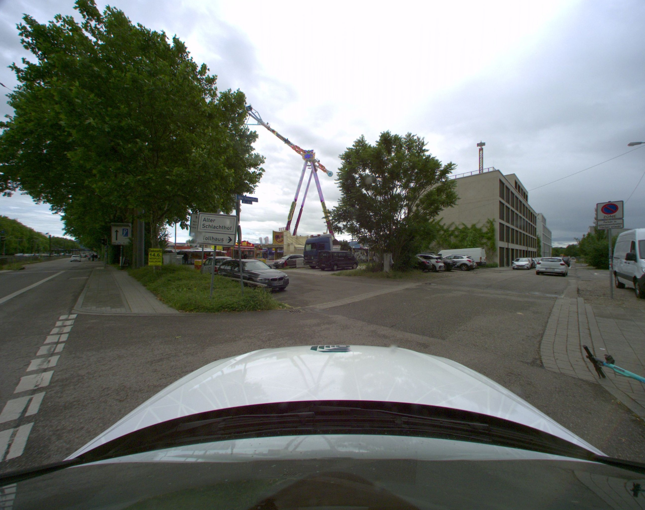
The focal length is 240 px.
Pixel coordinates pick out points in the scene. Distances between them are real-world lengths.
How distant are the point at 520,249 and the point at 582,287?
154ft

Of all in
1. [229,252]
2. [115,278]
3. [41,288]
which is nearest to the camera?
[41,288]

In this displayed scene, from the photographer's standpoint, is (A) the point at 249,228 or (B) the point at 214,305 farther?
(A) the point at 249,228

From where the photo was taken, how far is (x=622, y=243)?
10498 mm

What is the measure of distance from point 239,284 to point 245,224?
2727 millimetres

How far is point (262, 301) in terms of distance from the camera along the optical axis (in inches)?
295

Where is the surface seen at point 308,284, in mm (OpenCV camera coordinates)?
(-991, 1666, 13223)

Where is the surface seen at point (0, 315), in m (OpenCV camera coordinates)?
(-8.24, 1.55, 6.09)

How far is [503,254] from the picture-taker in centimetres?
3830

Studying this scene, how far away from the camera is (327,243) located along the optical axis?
26493 mm

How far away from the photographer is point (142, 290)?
1001cm

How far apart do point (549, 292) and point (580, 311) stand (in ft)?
12.6

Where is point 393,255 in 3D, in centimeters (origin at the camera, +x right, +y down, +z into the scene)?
(477, 15, 1745)

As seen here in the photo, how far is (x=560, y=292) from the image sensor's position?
964cm

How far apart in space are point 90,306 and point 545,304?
533 inches

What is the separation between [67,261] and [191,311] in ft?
239

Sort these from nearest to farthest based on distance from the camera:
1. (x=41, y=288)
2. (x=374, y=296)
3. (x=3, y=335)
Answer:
(x=3, y=335) < (x=374, y=296) < (x=41, y=288)

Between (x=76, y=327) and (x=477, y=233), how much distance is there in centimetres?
4369

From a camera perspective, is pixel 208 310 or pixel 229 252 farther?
pixel 229 252

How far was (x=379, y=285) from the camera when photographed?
12141mm

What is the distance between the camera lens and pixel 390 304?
779 centimetres

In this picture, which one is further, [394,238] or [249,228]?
[394,238]

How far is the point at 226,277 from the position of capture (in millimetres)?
10250
